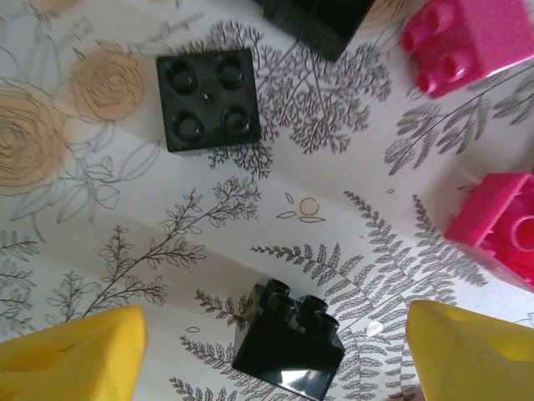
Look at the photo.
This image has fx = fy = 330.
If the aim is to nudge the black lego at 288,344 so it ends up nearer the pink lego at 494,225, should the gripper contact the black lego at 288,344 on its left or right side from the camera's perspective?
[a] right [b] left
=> b
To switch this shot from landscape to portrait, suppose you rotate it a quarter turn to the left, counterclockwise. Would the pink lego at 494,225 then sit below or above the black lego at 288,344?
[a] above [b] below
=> a
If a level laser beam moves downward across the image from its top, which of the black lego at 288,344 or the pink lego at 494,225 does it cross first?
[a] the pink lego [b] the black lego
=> a
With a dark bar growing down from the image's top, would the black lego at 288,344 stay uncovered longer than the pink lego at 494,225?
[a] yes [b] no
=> a
